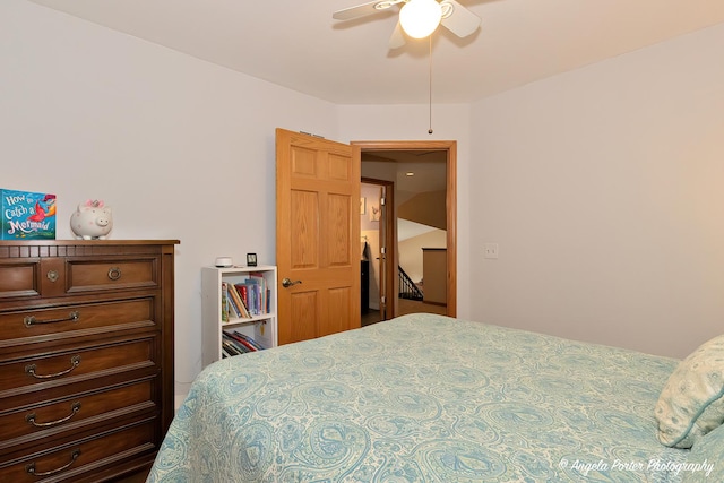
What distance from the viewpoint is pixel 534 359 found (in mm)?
1464

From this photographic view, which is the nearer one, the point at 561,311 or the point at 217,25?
the point at 217,25

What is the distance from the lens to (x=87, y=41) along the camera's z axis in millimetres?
2145

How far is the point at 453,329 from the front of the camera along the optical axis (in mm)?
1919

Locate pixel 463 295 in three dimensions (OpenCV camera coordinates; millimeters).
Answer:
(943, 506, 3461)

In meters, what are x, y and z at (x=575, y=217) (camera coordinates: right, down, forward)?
(1.59, -0.18, 2.78)

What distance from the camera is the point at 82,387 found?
1.71 meters

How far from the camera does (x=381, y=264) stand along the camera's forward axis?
17.3 feet

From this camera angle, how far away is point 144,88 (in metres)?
2.35

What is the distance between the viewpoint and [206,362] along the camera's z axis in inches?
101

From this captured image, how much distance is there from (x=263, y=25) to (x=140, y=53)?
83cm

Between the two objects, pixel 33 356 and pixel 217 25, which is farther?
pixel 217 25

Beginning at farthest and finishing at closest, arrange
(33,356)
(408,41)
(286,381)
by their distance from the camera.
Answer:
(408,41) > (33,356) > (286,381)

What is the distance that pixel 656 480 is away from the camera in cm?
72

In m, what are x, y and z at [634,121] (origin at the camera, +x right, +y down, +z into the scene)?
(1.83, -0.81, 2.50)

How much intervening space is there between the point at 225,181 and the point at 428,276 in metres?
5.17

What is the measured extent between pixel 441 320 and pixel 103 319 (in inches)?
67.5

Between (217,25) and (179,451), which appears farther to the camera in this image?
(217,25)

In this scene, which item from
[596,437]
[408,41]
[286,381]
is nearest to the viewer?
[596,437]

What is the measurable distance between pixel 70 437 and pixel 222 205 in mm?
1567

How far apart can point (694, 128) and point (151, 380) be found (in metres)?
3.44

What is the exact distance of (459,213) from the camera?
11.4ft

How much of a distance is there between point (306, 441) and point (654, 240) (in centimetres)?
259
